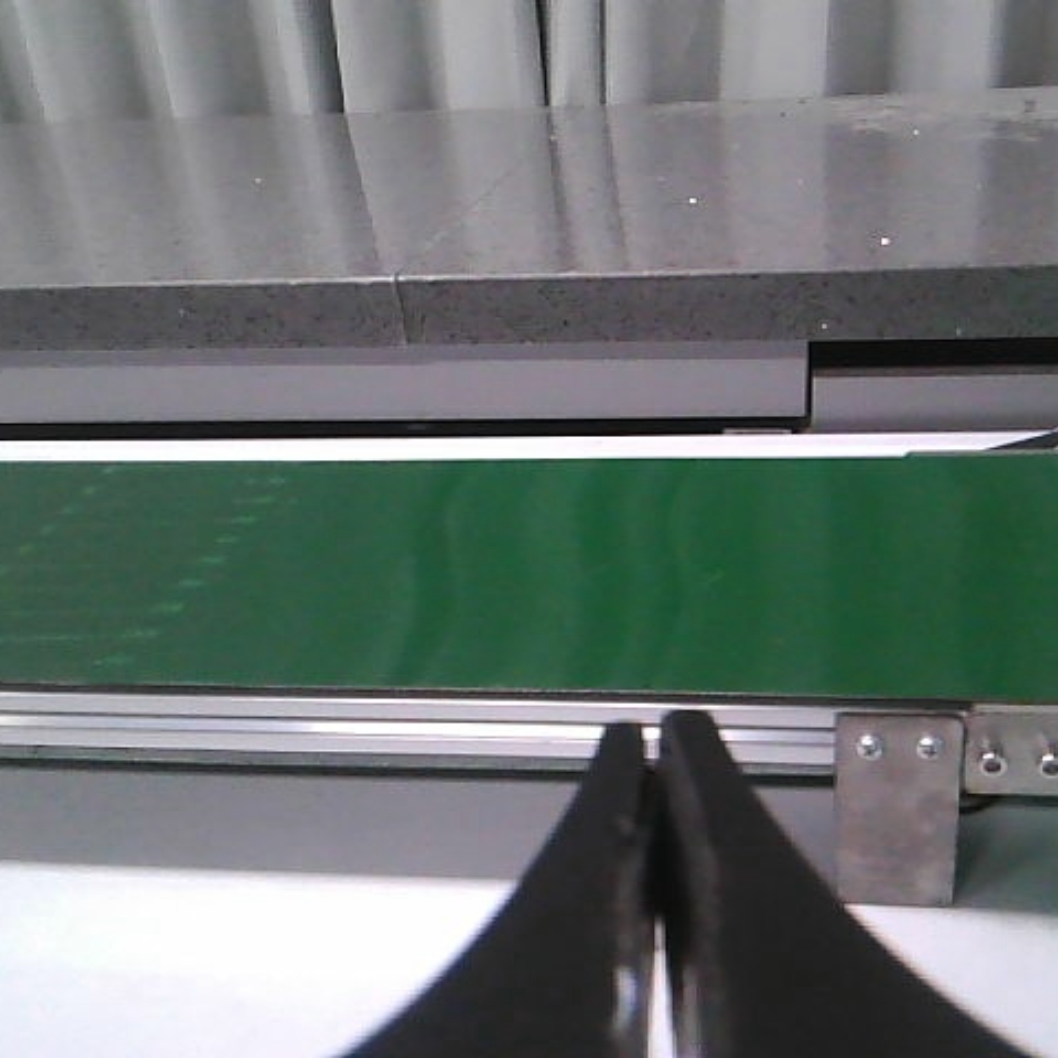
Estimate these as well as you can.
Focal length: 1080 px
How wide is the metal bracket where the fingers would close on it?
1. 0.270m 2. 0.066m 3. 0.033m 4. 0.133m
3. 0.033m
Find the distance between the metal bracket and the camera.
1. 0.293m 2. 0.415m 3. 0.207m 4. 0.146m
1. 0.293m
